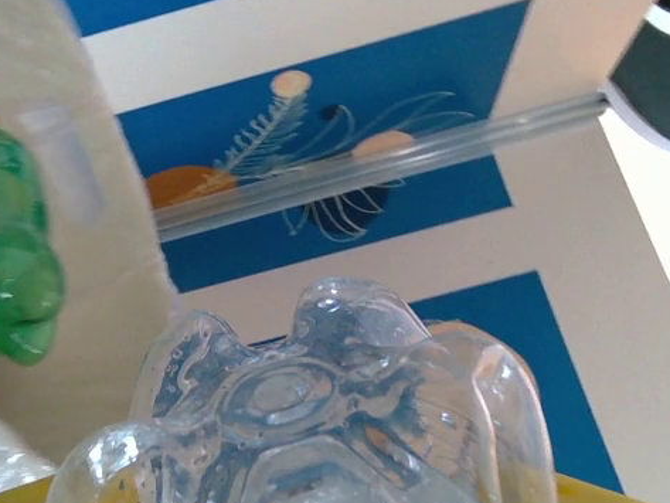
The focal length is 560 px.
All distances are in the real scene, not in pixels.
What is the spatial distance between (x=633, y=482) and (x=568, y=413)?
0.407 feet

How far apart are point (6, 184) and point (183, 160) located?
1.929ft

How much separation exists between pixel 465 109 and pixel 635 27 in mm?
247

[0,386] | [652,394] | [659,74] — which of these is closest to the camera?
[0,386]

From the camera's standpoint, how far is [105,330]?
363 mm

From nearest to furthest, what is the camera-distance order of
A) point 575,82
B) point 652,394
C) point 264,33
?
point 264,33 → point 652,394 → point 575,82

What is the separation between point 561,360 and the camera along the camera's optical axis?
846 millimetres

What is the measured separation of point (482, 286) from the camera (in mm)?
886

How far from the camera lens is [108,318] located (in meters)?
0.366

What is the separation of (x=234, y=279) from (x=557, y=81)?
59.1cm

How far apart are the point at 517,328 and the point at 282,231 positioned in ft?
1.312

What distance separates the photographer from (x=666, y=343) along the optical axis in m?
0.848

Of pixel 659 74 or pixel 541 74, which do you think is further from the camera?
pixel 659 74

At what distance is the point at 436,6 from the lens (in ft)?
2.189

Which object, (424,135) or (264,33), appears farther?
(424,135)

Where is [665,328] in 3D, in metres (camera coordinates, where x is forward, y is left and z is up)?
(0.855, -0.493, -0.116)

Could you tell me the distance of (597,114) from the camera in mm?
953

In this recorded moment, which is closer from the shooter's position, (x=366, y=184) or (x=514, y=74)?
(x=514, y=74)

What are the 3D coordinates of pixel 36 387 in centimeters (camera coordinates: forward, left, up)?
(33.4, 18.9, -8.6)

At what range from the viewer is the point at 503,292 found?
2.893ft

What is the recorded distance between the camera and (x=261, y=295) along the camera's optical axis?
0.892 meters

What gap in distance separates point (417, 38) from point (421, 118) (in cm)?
18.0

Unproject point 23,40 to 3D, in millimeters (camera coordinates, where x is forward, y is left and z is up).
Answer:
(311, 177, 120)
